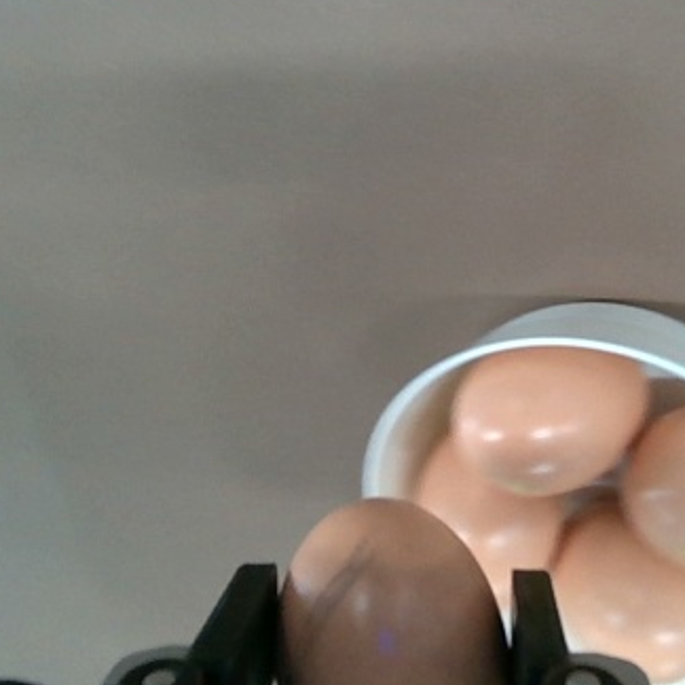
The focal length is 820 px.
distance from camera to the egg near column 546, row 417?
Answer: 7.9 in
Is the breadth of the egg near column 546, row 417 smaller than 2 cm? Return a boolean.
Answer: false
